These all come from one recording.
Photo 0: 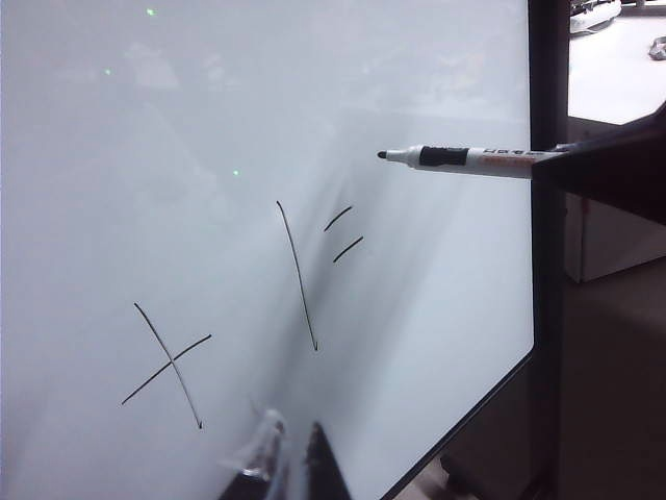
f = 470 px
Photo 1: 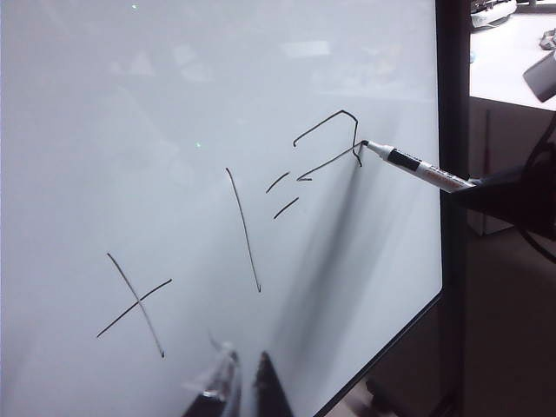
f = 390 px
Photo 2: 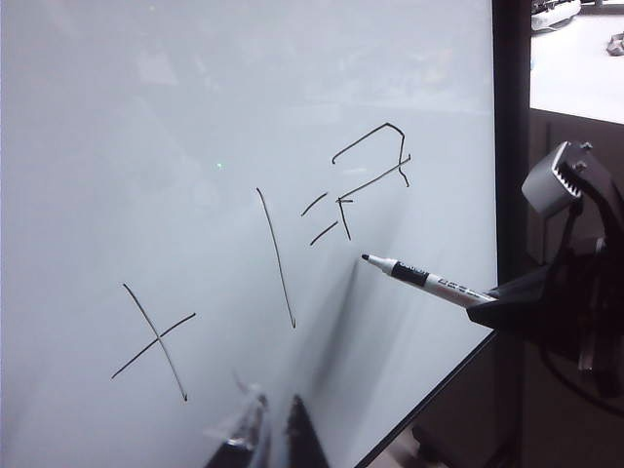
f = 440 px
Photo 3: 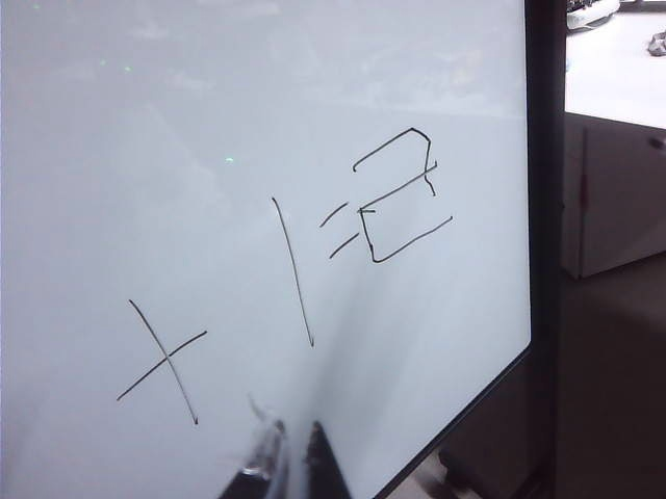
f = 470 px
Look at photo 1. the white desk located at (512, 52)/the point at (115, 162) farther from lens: white desk located at (512, 52)
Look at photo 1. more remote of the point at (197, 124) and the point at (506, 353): point at (506, 353)
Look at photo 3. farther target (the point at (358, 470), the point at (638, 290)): point at (638, 290)
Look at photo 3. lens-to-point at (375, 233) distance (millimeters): 361
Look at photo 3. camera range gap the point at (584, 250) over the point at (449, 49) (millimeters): 1166
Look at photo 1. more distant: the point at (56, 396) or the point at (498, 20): point at (498, 20)
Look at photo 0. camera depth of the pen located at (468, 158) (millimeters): 271
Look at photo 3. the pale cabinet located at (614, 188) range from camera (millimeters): 1390
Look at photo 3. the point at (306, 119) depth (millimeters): 291
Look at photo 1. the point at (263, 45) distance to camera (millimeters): 282
